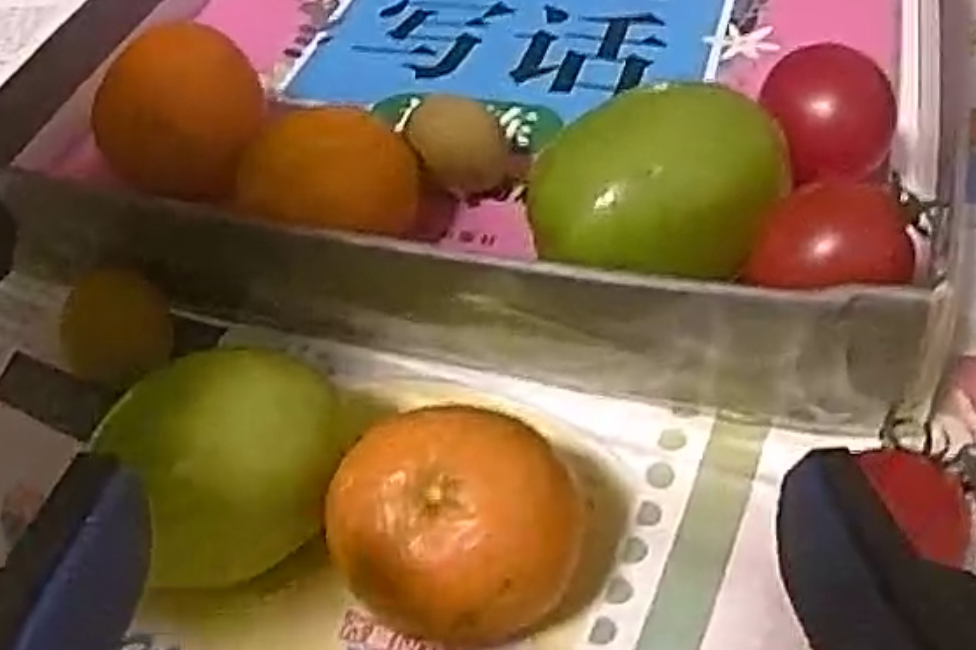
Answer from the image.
<question>Is the green fruit at (671, 172) the wrong answer to 'which is more to the right in this image, the green fruit at (671, 172) or the red tomato at (836, 109)?'</question>
<answer>yes</answer>
<question>If the green fruit at (671, 172) should be pushed away from the orange fruit at (458, 529), do the fingers go on its left or right side in the camera image?</question>
<answer>left</answer>
